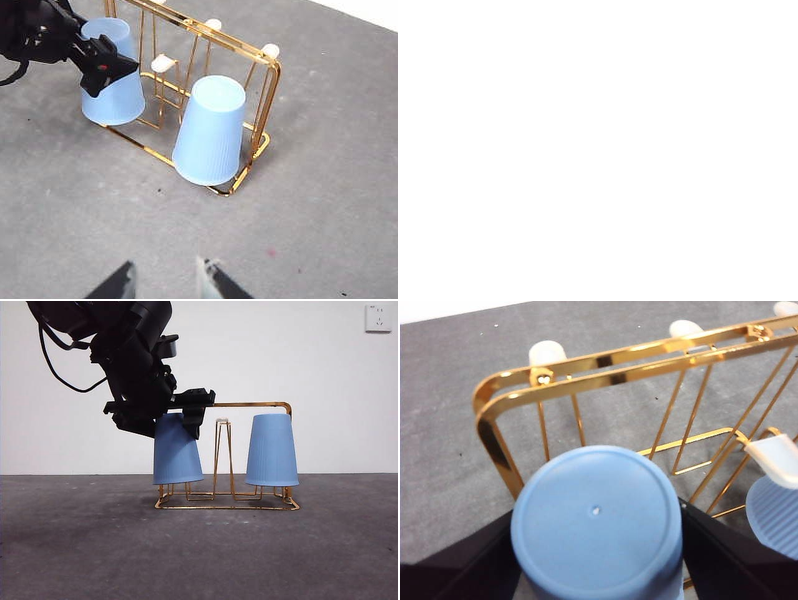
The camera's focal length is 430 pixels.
<question>how far ahead of the gripper tips is the rack located at <244, 53> along its axis
Reply in plain English.</question>
<answer>Something like 0.353 metres.</answer>
<question>the move, not forward, that aims the claw at the rack located at <244, 53>? Reply in plain English.</question>
<answer>0.073 metres to the right and 0.038 metres up, roughly.</answer>
